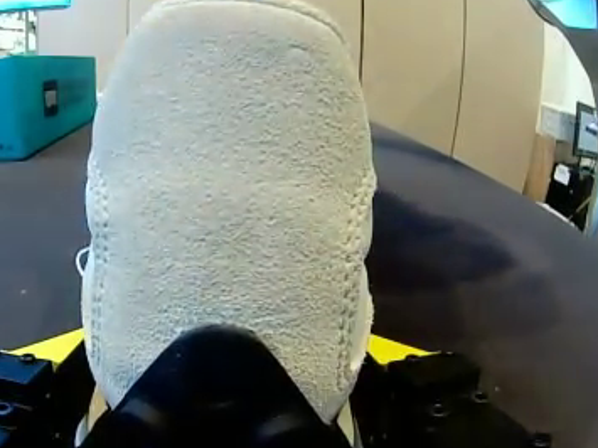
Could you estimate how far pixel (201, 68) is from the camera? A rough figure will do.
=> That's 7cm.
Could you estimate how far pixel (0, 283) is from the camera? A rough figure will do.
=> That's 15cm.
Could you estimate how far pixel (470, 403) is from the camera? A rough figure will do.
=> That's 7cm.
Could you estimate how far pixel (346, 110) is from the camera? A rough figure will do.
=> That's 8cm.
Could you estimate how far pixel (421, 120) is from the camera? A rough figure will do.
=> That's 235cm.
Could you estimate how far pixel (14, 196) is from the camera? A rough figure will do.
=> That's 25cm.
